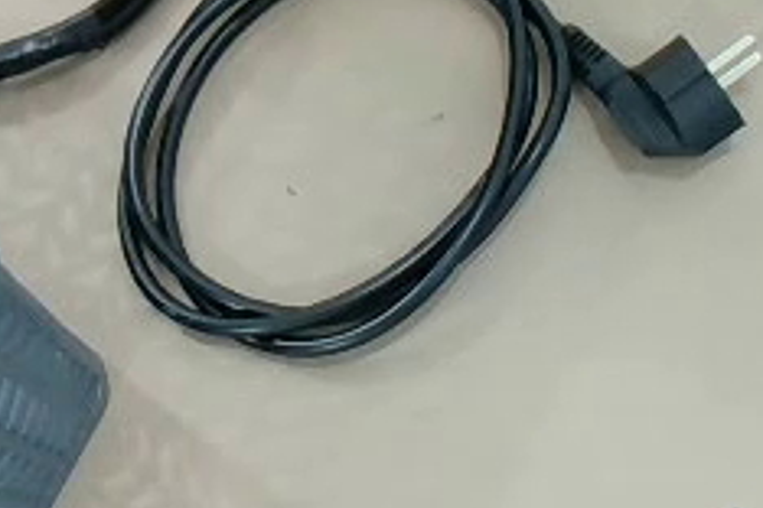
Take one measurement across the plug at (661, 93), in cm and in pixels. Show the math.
True size ≈ 3.5 cm
Edge pixels: (658, 155), (664, 48)
Size in pixels = √((664 - 658)² + (155 - 48)²) = 107 px
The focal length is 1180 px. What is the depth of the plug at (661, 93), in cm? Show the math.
Distance from the camera = focal length × true size / size in pixels = 1180 × 3.5 / 107 = 38.6 cm
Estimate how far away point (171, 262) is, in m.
0.382
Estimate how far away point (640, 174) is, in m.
0.391
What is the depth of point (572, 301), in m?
0.380
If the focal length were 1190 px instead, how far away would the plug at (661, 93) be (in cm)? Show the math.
Distance from the camera = focal length × true size / size in pixels = 1190 × 3.5 / 107 = 38.9 cm
